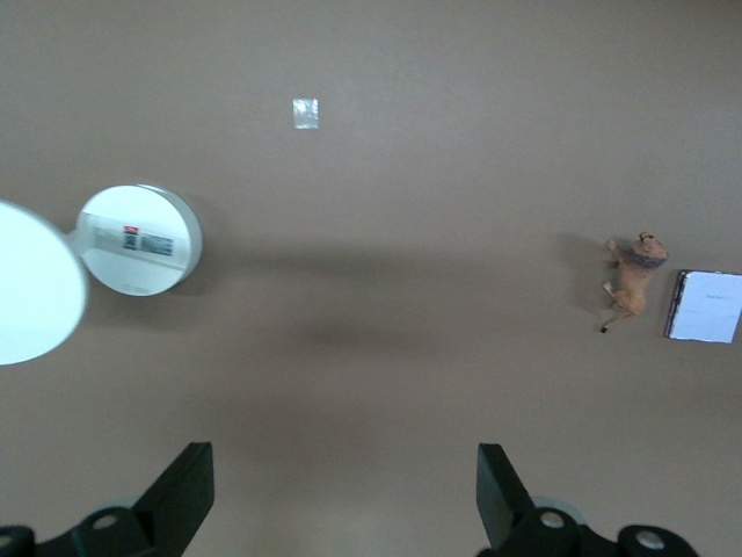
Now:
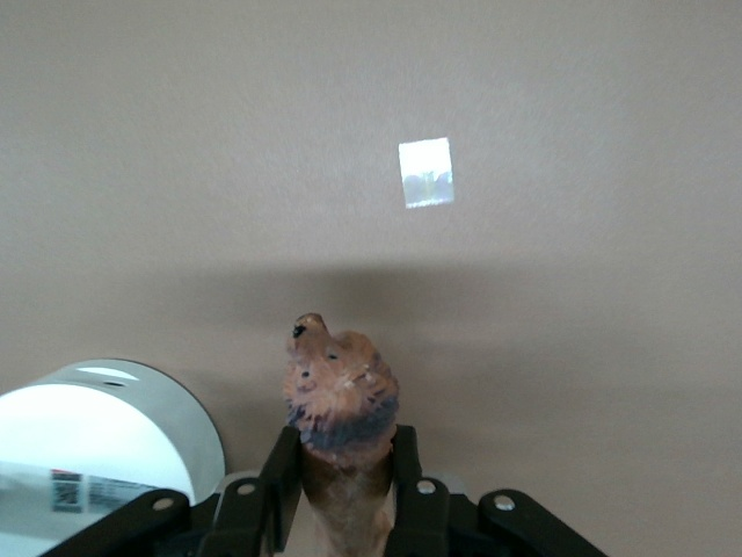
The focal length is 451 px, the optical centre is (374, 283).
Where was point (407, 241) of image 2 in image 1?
[295, 144]
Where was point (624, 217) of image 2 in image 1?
[393, 144]
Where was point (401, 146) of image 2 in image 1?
[294, 100]
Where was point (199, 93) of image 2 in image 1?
[203, 62]
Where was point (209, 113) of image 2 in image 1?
[207, 72]
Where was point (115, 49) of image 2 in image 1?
[164, 35]
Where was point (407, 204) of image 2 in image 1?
[295, 126]
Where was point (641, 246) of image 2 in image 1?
[400, 158]
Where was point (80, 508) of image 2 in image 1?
[136, 248]
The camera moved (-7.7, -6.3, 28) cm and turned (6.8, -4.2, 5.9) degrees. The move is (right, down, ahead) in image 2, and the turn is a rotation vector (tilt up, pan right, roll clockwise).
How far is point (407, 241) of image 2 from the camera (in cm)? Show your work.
In image 1: (295, 144)
Lens distortion: small
Corrected for the turn = (295, 144) rotated by (-6.8, 4.2, -5.9) degrees = (320, 209)
Disparity in x = 320 − 407 = -87 px
Pixels from centre = 320 − 374 = -54 px
Depth = (focal length × move right − pixels from centre × move ahead) ÷ disparity = (451 × (-7.7) − (-54) × 28) ÷ (-87) = (-3472.7 − (-1512)) ÷ (-87) = -1960.7 ÷ (-87) = 22.5 cm
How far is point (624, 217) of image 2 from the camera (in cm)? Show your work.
In image 1: (393, 144)
Lens distortion: small
Corrected for the turn = (393, 144) rotated by (-6.8, 4.2, -5.9) degrees = (414, 197)
Disparity in x = 414 − 624 = -210 px
Pixels from centre = 414 − 374 = 40 px
Depth = (focal length × move right − pixels from centre × move ahead) ÷ disparity = (451 × (-7.7) − 40 × 28) ÷ (-210) = (-3472.7 − 1120) ÷ (-210) = -4592.7 ÷ (-210) = 21.9 cm
